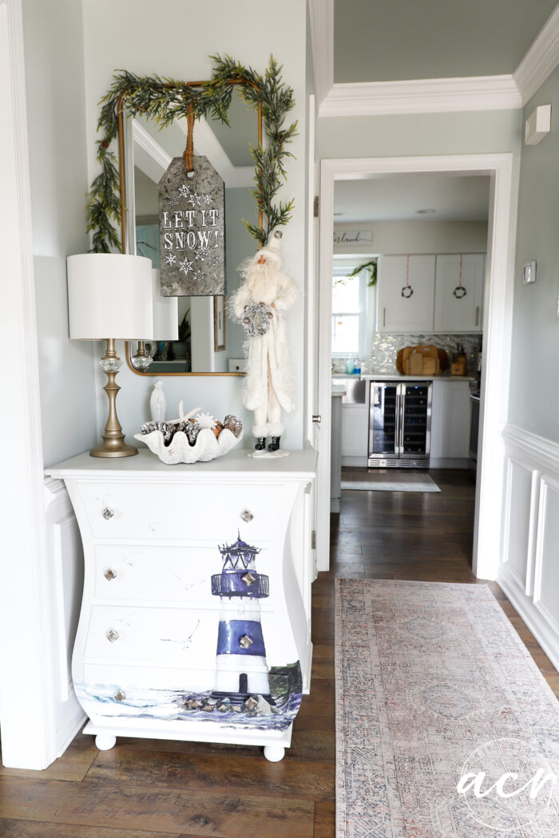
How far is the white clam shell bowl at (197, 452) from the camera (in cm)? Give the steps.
Endpoints: (134, 438), (243, 434)
True span ≈ 34.4 cm
Span in the image = √((243 - 134)² + (438 - 434)²) = 109 px
Focal length ≈ 570 px
Distance = focal length × true span / span in the image = 570 × 34.4 / 109 = 179.9 cm
